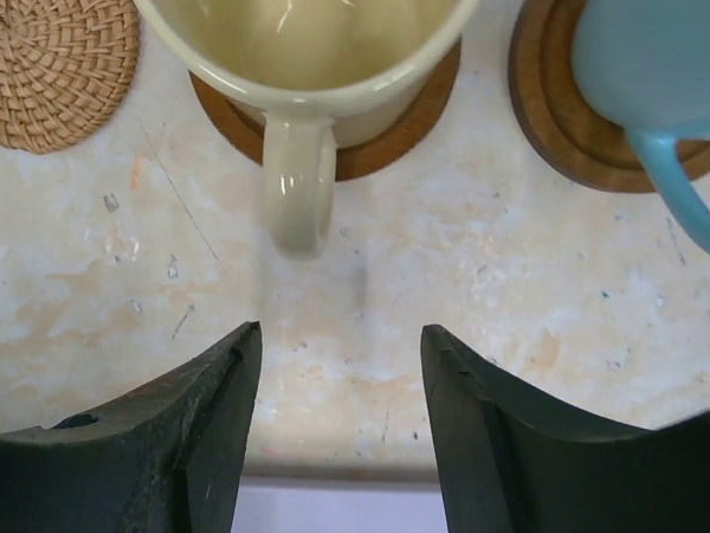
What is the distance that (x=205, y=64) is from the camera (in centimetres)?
9.4

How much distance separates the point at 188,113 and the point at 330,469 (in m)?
0.175

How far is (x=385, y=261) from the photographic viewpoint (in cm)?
20.7

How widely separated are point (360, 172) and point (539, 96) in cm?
7.8

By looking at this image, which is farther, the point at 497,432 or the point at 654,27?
the point at 654,27

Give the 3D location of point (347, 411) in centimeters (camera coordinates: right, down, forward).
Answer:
(-0.4, 6.8, 21.7)

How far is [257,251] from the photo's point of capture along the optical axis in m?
0.205

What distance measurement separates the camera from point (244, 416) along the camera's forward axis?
125 mm

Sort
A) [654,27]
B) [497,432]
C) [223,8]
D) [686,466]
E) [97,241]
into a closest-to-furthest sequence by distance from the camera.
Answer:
1. [686,466]
2. [497,432]
3. [654,27]
4. [223,8]
5. [97,241]

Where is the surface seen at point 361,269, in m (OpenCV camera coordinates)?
(0.003, 0.001, 0.207)

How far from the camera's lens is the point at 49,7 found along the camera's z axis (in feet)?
0.598

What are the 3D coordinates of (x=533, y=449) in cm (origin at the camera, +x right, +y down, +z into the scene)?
(2.4, 2.5, 6.3)

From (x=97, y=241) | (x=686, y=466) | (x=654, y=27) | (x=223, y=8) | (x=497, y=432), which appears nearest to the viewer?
(x=686, y=466)

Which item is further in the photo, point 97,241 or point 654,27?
point 97,241

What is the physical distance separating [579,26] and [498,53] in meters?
0.031

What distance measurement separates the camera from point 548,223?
0.206 metres

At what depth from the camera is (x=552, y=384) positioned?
217 millimetres

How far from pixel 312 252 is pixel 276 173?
2.6cm

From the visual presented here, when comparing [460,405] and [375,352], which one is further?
[375,352]

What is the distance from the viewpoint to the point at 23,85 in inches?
7.37

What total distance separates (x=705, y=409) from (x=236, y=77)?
254 mm

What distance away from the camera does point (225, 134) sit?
189mm

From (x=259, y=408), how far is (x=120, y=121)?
0.141 metres
